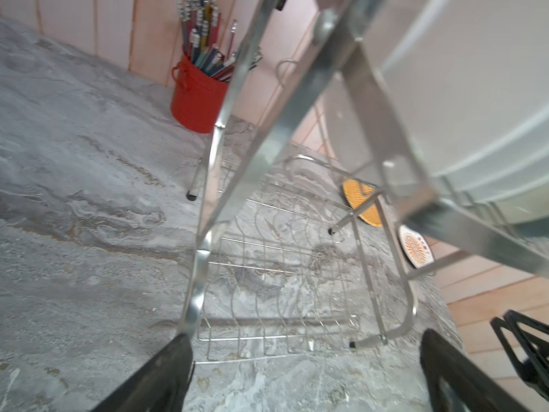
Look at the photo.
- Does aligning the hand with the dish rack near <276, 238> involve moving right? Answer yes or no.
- No
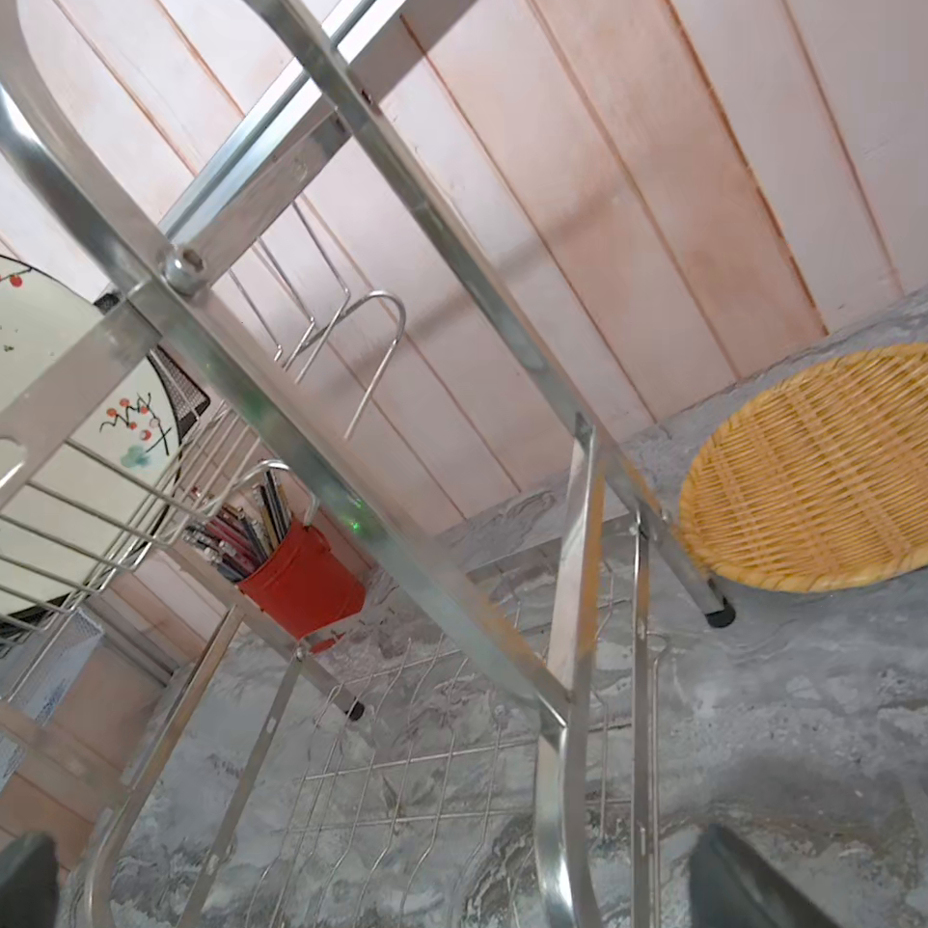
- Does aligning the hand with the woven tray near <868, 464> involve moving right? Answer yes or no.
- Yes
